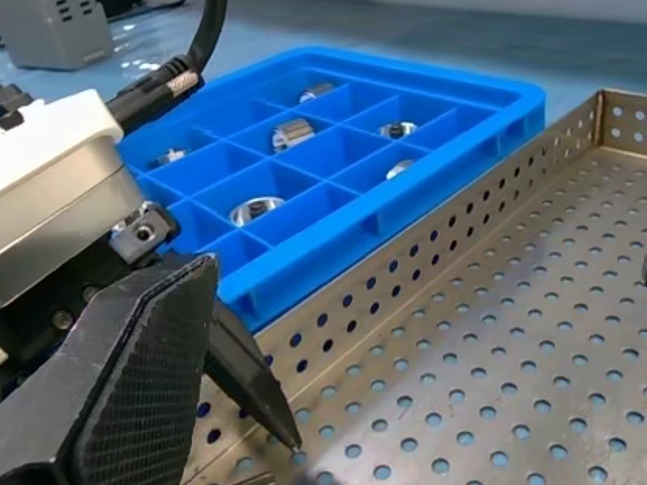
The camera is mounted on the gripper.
(1) depth of the spot at pixel (276, 287)
Tell me briefly.
Solution: Approximately 24.1 centimeters.
(2) In this picture, how far from the camera is the spot at pixel (445, 442)? Tell me briefly.
Solution: About 22.7 centimeters from the camera.
(3) distance the spot at pixel (113, 201) and the spot at pixel (448, 292)
Tell me briefly.
Solution: Looks like 19.1 centimeters.
(4) Using depth, how far is the spot at pixel (276, 287) from the spot at pixel (445, 442)? Answer in a sentence.
Solution: I get 8.5 centimeters.
(5) Report the depth value at the spot at pixel (144, 406). Tell me briefly.
Solution: About 7.2 centimeters from the camera.
